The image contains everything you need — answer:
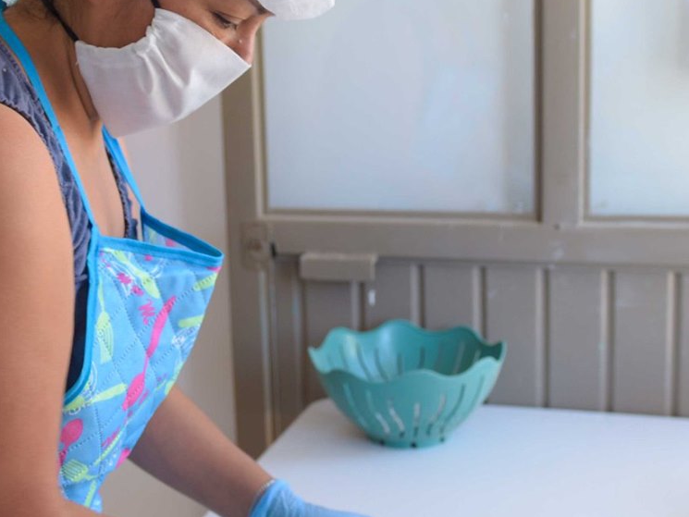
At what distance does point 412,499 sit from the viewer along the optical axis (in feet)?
5.07

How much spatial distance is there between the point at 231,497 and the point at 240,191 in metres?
0.73

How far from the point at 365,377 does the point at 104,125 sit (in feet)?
2.43

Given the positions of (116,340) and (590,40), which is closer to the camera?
(116,340)

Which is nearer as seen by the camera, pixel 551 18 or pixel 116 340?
pixel 116 340

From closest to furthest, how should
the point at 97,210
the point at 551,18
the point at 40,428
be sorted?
1. the point at 40,428
2. the point at 97,210
3. the point at 551,18

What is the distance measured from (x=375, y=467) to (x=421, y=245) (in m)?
0.41

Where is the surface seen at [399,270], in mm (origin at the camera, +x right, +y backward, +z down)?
(88, -1953, 18)

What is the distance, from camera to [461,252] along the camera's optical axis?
189cm

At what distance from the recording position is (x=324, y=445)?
1.74m

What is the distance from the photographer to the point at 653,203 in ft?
6.10

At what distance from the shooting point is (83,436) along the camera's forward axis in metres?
1.03

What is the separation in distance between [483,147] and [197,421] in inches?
29.5

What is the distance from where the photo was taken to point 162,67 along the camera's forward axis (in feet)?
3.50

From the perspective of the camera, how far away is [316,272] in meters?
1.95

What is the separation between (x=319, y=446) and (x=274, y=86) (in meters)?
0.61

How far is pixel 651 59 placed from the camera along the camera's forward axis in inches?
71.6

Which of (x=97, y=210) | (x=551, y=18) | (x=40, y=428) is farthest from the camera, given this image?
(x=551, y=18)

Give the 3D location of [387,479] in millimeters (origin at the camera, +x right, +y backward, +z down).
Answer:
(56, -1606, 291)

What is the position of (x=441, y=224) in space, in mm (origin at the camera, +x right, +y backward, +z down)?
(151, -1894, -55)

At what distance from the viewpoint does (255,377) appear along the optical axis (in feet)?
6.74

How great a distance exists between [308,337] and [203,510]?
1.43ft

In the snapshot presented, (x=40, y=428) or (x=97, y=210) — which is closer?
(x=40, y=428)
